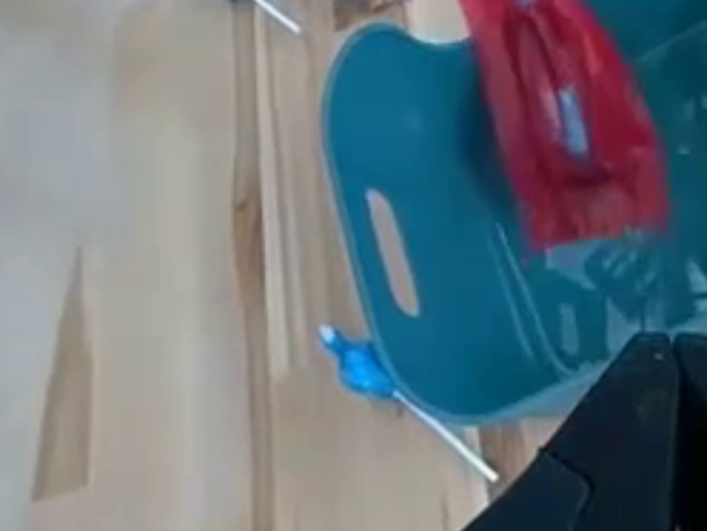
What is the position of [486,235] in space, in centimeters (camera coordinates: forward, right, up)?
(33.6, 4.8, 1.1)

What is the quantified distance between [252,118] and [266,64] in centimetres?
2.8

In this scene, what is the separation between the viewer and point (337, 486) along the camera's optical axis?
355 millimetres

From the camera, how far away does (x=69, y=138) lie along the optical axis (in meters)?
0.514

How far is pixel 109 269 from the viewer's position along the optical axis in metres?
0.464

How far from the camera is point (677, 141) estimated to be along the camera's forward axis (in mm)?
311

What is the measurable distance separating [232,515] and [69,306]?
0.144 metres

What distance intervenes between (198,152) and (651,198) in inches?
9.05

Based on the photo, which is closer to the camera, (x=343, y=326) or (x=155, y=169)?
(x=343, y=326)

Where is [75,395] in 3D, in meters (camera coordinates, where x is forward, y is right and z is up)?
(0.450, -0.116, -0.055)

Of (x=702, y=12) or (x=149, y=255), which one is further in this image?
(x=149, y=255)

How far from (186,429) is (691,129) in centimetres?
23.4

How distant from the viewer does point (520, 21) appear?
30.0cm

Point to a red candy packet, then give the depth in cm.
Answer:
(554,98), 30.4 cm

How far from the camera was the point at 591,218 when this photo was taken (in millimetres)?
312

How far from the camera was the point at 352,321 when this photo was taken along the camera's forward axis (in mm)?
376

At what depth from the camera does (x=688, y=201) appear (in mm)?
302

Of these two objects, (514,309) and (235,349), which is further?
(235,349)
